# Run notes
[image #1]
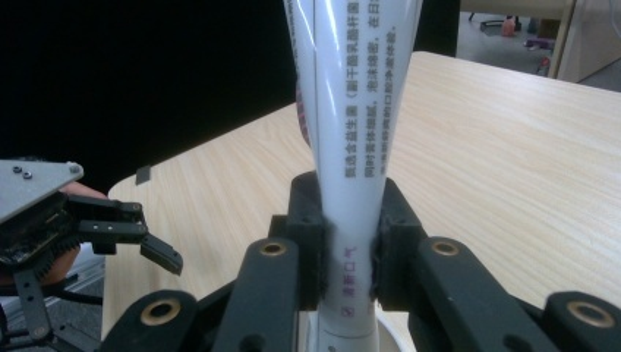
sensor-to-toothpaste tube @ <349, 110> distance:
3 inches
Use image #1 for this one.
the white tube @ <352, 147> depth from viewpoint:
3 inches
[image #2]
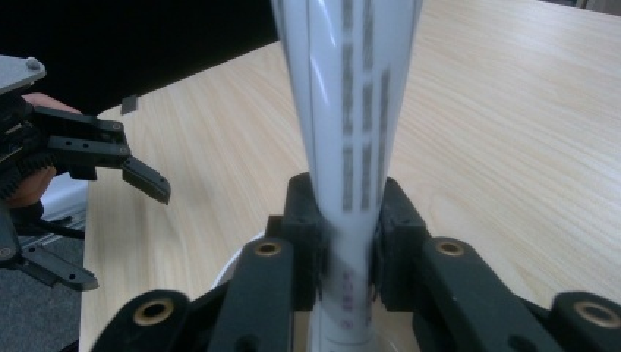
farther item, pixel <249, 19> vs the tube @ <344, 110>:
Pixel <249, 19>
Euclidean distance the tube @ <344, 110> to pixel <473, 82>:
12 inches
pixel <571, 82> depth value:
12 inches
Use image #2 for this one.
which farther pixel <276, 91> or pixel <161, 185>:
Pixel <276, 91>
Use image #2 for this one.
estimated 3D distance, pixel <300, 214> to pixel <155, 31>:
22 inches
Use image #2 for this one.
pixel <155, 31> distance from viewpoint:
20 inches
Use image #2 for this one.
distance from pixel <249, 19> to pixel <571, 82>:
18 inches
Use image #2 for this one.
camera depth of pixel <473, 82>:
13 inches
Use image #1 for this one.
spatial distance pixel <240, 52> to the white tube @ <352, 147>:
22 inches
